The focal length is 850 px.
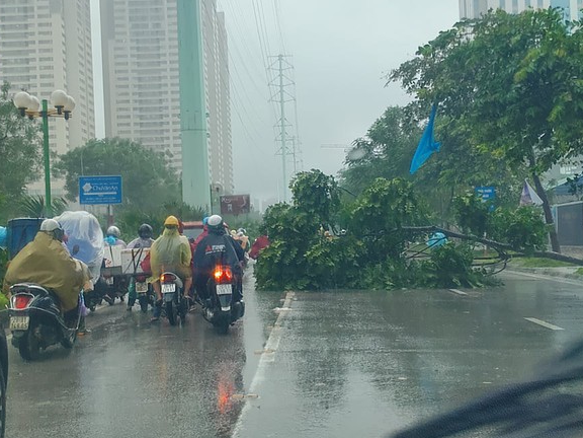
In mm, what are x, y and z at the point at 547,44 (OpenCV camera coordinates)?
(5680, -3880, 18763)

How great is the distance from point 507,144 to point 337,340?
10.6 metres

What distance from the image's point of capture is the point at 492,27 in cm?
2643

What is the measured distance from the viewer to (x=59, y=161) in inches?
2935

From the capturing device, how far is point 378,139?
1854 inches

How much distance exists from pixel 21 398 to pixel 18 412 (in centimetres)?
61

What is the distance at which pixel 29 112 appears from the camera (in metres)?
21.8

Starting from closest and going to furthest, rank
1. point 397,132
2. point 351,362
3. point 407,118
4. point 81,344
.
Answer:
point 351,362 < point 81,344 < point 407,118 < point 397,132

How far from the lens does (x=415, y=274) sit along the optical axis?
20.6 m

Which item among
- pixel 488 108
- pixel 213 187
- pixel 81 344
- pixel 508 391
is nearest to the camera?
pixel 508 391

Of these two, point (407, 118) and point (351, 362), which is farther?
point (407, 118)

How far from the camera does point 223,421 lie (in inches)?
252

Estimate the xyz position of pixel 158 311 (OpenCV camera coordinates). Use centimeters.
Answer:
(-215, 150, 1370)

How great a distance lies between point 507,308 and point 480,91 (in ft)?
24.3

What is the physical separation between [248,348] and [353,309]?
196 inches

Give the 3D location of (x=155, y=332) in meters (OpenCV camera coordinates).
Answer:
(-2.00, 1.66, 12.44)

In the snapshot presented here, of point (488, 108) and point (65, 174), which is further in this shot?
point (65, 174)

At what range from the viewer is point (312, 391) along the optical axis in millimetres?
7507

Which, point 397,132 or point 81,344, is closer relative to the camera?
point 81,344

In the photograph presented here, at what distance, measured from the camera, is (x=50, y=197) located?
2055cm

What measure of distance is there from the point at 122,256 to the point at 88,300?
126 cm

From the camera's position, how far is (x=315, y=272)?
20184 millimetres

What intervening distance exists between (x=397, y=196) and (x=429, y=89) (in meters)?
9.76
